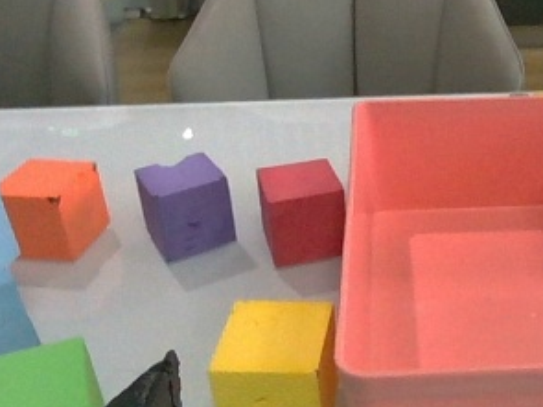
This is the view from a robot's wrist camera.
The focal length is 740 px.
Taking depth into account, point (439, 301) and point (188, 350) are 0.18 m apart.
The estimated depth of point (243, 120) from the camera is 0.84 m.
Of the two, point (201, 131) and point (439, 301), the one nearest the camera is point (439, 301).
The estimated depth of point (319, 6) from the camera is 1.06 m.
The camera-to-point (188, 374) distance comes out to 0.49 m.
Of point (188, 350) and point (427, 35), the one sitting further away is point (427, 35).
